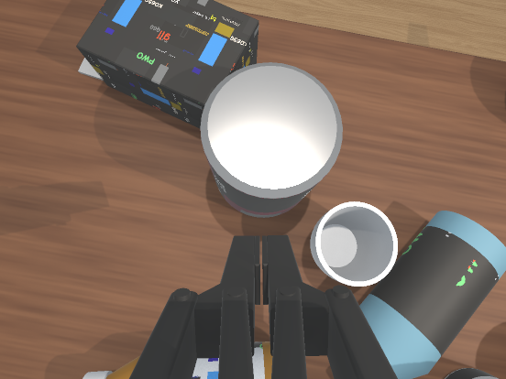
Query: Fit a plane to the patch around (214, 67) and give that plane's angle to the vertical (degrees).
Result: About 90°
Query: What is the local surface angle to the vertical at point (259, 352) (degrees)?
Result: About 28°
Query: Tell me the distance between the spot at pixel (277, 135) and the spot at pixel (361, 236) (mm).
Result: About 128 mm
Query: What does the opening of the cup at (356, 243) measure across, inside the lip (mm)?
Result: About 45 mm
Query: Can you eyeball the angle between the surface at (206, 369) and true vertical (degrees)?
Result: About 48°
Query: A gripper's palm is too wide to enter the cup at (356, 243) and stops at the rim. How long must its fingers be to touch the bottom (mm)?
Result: About 57 mm
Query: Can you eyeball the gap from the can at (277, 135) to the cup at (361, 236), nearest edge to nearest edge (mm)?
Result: About 17 mm
